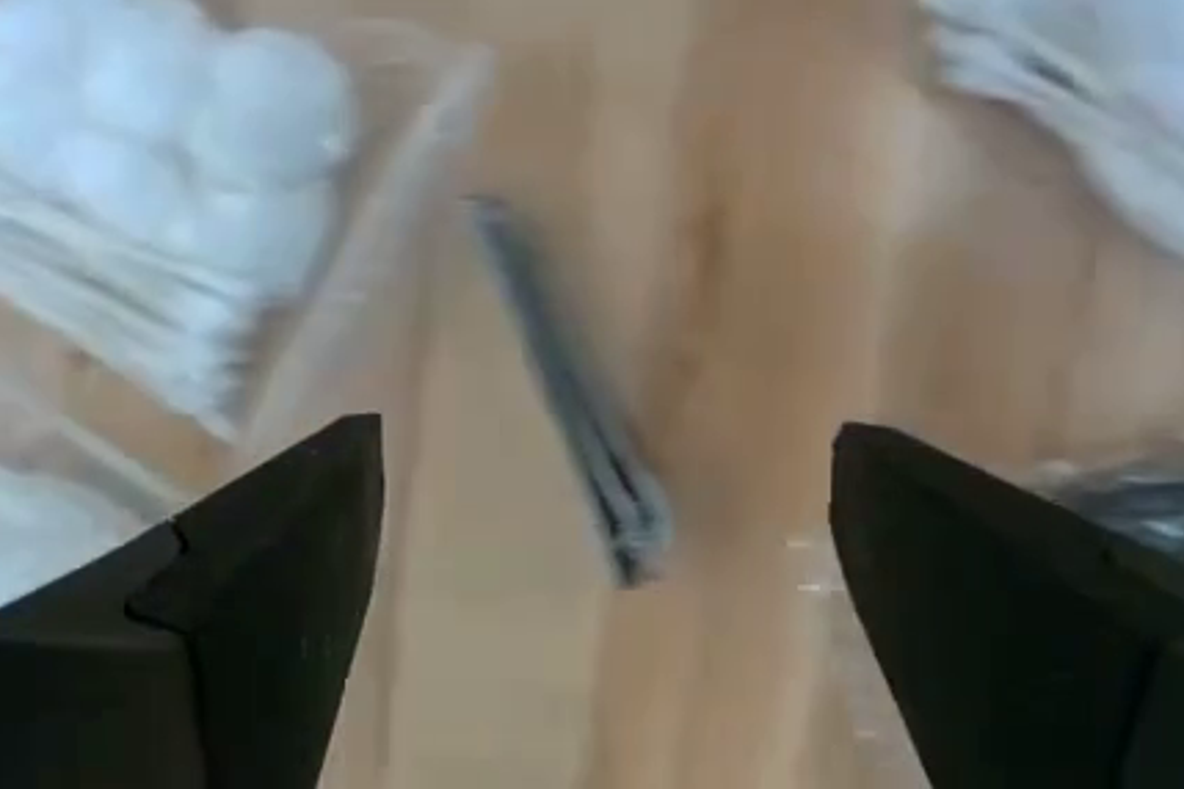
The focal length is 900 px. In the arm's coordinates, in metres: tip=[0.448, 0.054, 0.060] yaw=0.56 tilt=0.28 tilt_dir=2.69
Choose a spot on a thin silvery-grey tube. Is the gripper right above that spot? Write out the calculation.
Thin silvery-grey tube: pixel (569, 387)
Going straight down, the gripper lands at: (633, 348)
Gap right in the image ≈ -0.011 m
Gap up in the image ≈ -0.006 m
Image right, in the arm's axes = (cos(yaw), sin(yaw)) = (cos(0.56), sin(0.56)) = (0.847, 0.531)
Image up, in the arm's axes = (-sin(yaw), cos(yaw)) = (-0.531, 0.847)
Move = gap right * image right + gap up * image up = -0.011 * (0.847, 0.531) + (-0.006) * (-0.531, 0.847) = (-0.006, -0.011) m
Target = tip + move = (0.448, 0.054) + (-0.006, -0.011) = (0.442, 0.043) m
Distance to move = sqrt((-0.006)^2 + (-0.011)^2) = 0.013 m
Lined up (within 0.02 m)? 0.013 < 0.02, so yes
